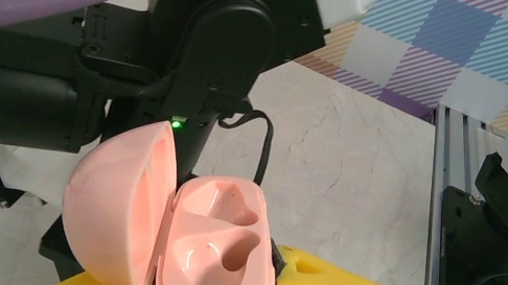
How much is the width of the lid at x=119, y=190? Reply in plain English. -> A gripper closing on the lid at x=119, y=190 needs an opening of about 19 mm.
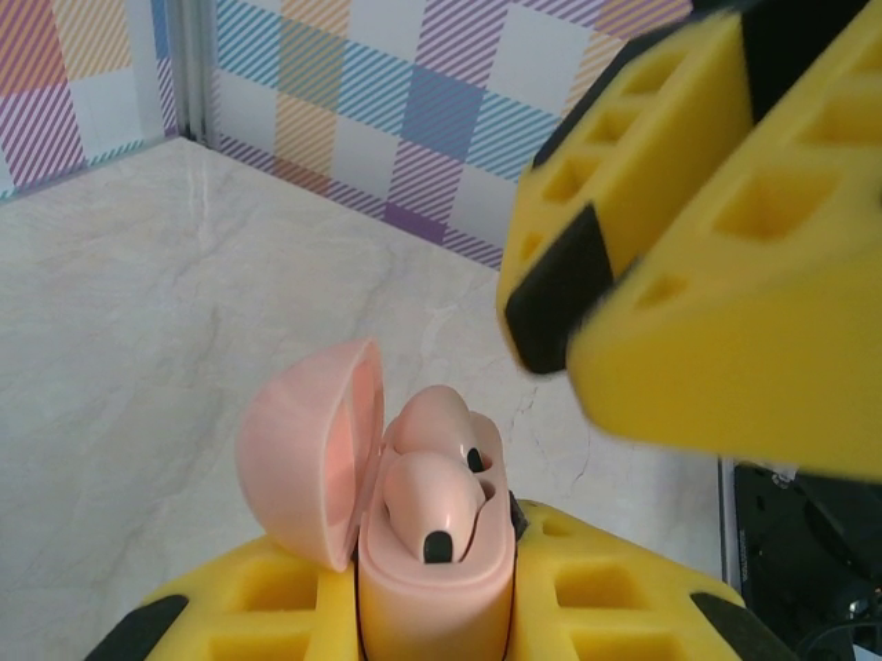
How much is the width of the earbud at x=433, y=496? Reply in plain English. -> A gripper closing on the earbud at x=433, y=496 needs an opening of about 13 mm.
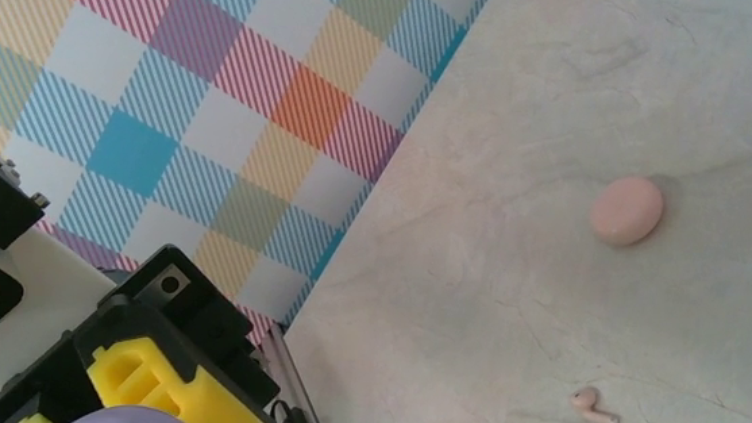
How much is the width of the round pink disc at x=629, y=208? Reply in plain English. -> A gripper closing on the round pink disc at x=629, y=208 needs an opening of about 49 mm.
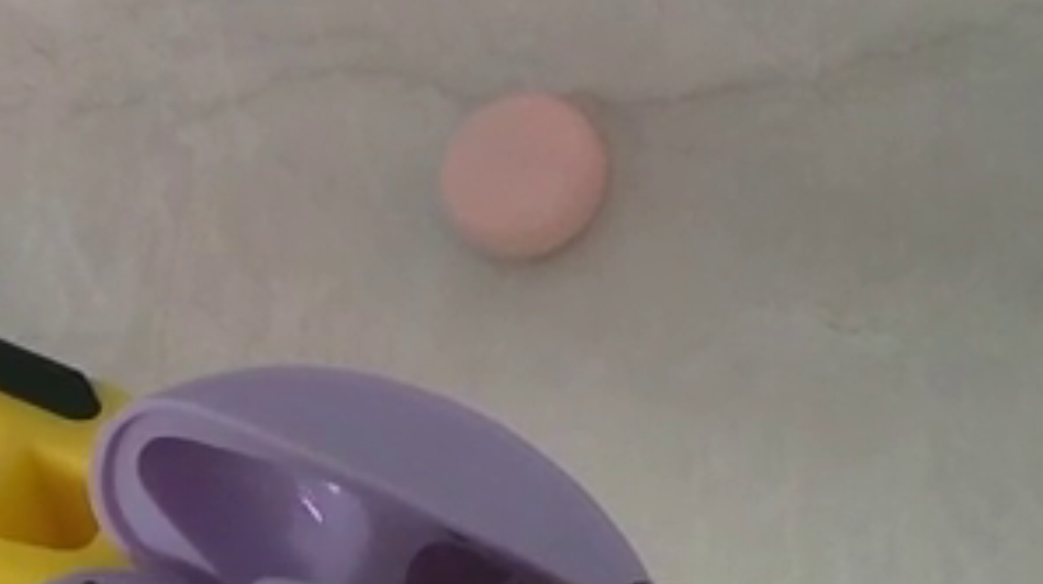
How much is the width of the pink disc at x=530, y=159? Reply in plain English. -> A gripper closing on the pink disc at x=530, y=159 needs an opening of about 47 mm.
